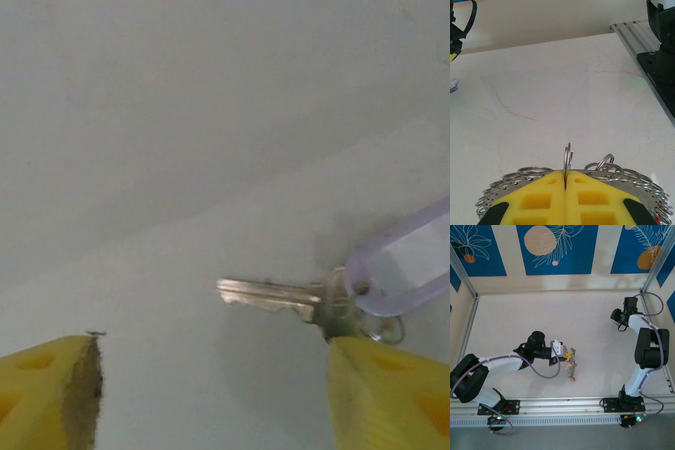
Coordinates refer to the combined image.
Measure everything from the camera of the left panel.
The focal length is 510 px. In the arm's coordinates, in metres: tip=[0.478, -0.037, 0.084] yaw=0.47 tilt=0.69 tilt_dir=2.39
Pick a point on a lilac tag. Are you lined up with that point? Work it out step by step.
Lilac tag: pixel (415, 255)
Going straight down, the gripper lands at: (269, 322)
Error right in the picture ≈ 0.043 m
Error up in the picture ≈ 0.020 m
Picture right, in the arm's axes = (cos(yaw), sin(yaw)) = (cos(0.47), sin(0.47)) = (0.892, 0.453)
Picture up, in the arm's axes = (-sin(yaw), cos(yaw)) = (-0.453, 0.892)
Move = error right × picture right + error up × picture up = 0.043 × (0.892, 0.453) + 0.020 × (-0.453, 0.892) = (0.029, 0.037) m
Target = tip + move = (0.478, -0.037) + (0.029, 0.037) = (0.507, 0.000) m
Length of the move = √(0.029² + 0.037²) = 0.047 m
Lined up (within 0.02 m)? 0.047 ≥ 0.02, so no
